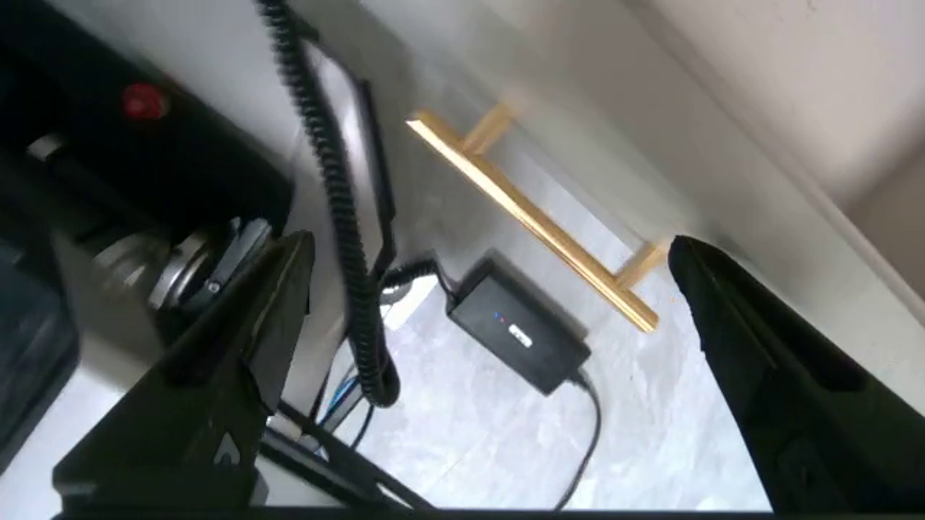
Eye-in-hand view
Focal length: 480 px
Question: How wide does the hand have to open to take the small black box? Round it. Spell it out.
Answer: four inches

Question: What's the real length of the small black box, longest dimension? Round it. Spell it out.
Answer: eight inches

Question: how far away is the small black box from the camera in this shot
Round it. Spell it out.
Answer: twenty-seven inches

